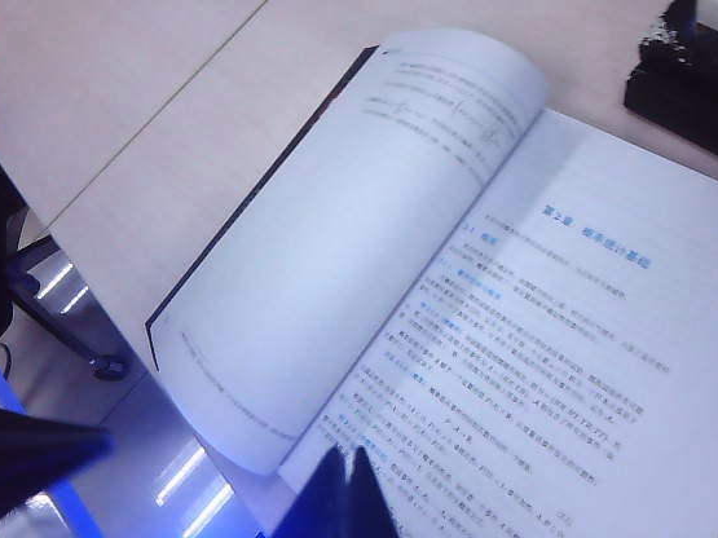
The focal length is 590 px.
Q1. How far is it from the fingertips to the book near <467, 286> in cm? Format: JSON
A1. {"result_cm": 23.2}

